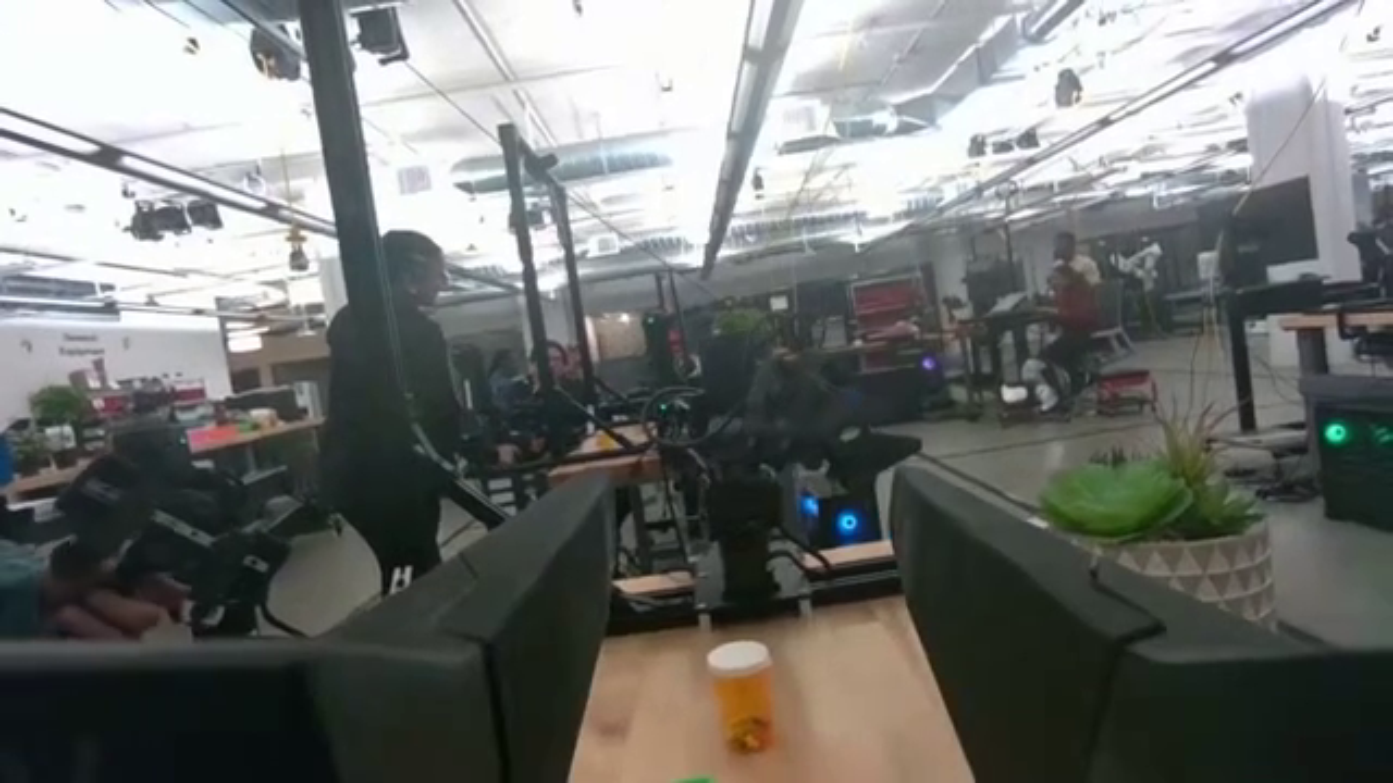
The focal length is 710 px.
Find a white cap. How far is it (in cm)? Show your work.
Pixel: (736, 660)
Edge pixels: (708, 660), (769, 660)
Size in the image = 769 - 708 = 61 px
Real size: about 4.6 cm
Depth = focal length * real size / size in the image = 710 * 4.6 / 61 = 53.5 cm
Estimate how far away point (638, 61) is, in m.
3.942
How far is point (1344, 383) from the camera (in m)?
3.136
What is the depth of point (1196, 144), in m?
4.692
